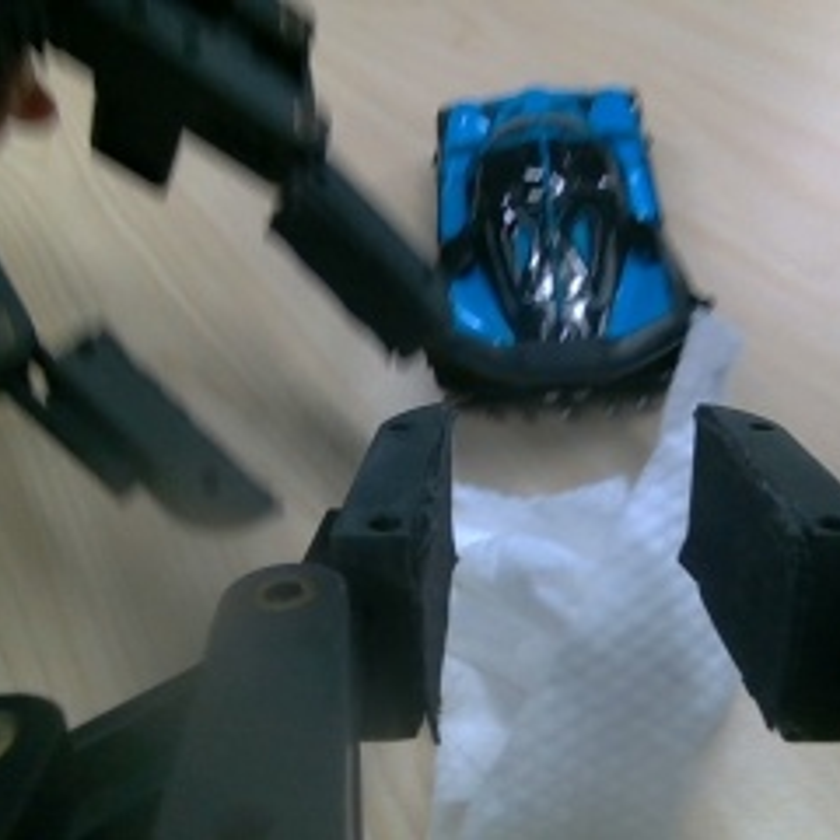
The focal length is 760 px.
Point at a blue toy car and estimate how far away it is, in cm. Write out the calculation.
Pixel: (565, 288)
Edges: (442, 246), (666, 246)
Span in the image = 666 - 442 = 224 px
Physical span ≈ 5.7 cm
Distance = focal length * physical span / span in the image = 760 * 5.7 / 224 = 19.3 cm
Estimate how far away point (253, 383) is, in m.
0.213
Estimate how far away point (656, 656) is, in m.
0.154
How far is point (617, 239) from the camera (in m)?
0.191
